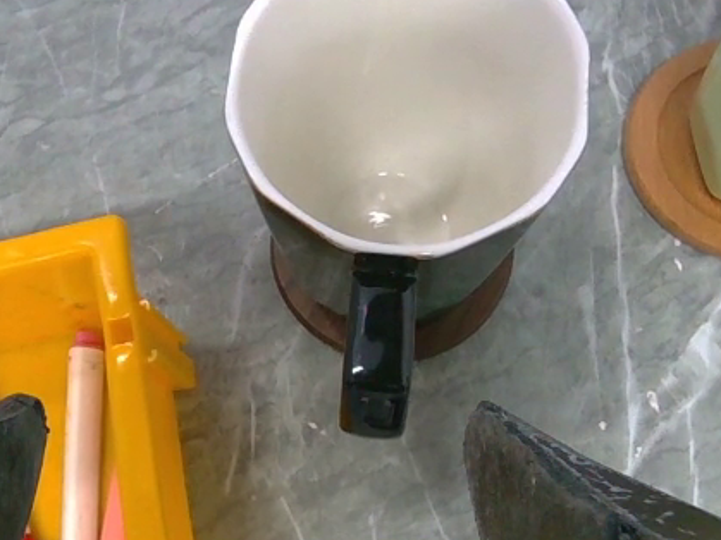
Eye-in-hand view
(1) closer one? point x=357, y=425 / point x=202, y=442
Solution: Point x=357, y=425 is in front.
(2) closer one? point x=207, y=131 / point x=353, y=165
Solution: Point x=353, y=165 is in front.
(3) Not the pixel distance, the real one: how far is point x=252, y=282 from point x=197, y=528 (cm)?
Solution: 9.3 cm
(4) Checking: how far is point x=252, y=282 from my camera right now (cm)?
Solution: It's roughly 28.2 cm from the lens.
